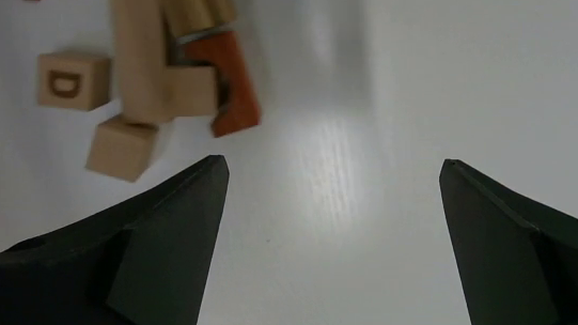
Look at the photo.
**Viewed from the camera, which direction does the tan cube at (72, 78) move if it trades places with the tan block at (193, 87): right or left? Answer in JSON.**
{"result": "right"}

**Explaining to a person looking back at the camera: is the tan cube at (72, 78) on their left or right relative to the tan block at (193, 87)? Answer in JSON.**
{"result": "right"}

